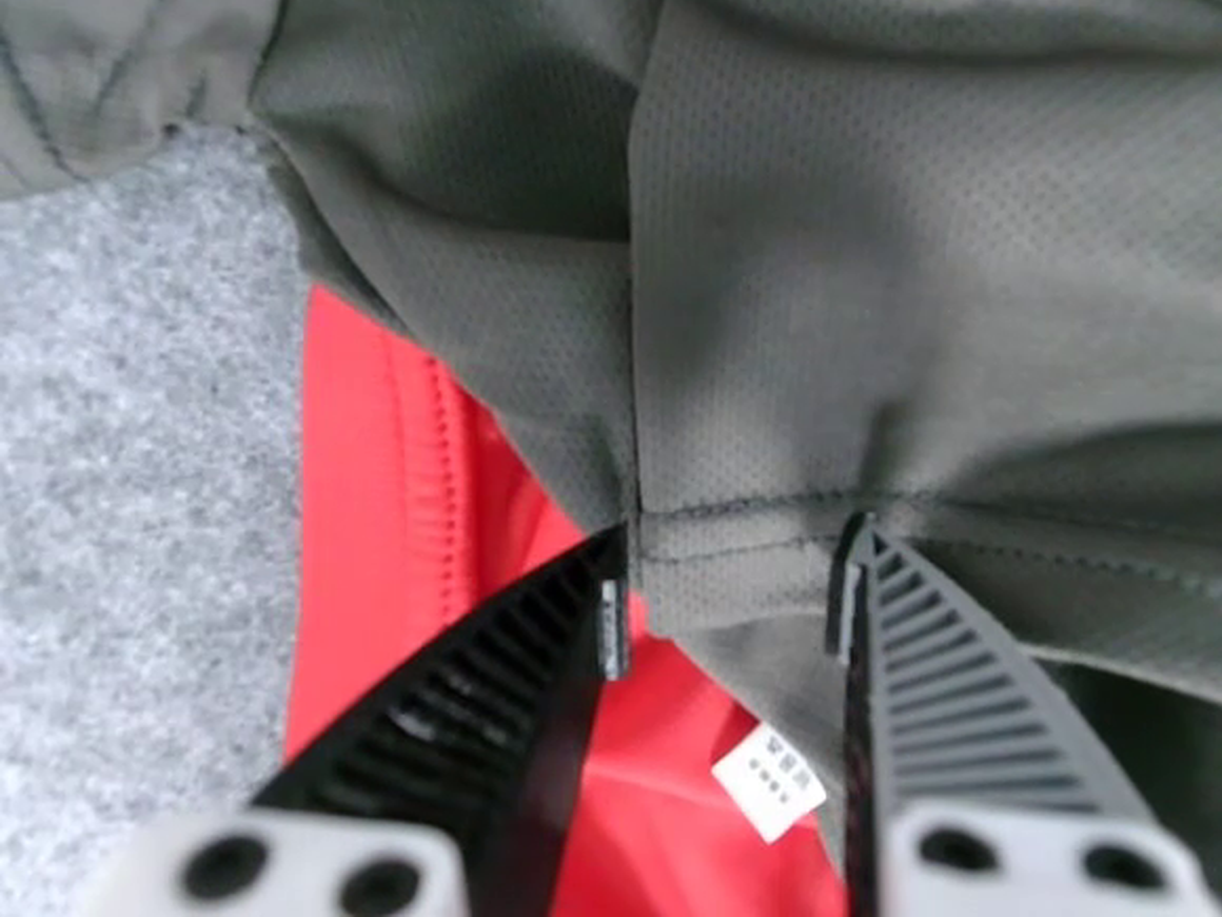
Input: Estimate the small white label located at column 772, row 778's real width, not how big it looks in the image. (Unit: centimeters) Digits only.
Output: 1.3
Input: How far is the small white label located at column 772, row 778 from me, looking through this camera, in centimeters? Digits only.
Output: 14.7
